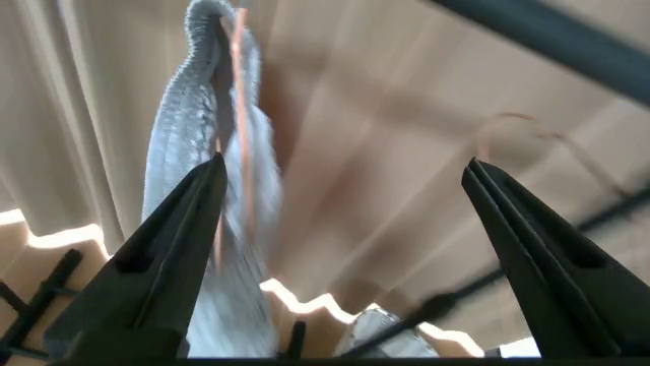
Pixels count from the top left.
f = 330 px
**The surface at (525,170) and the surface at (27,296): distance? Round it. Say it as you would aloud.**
forty-six inches

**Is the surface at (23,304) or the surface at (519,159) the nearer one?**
the surface at (519,159)

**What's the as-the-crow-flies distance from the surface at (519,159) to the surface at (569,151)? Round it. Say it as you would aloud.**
three inches

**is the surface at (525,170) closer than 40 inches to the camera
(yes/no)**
yes

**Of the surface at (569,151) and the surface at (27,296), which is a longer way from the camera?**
the surface at (27,296)

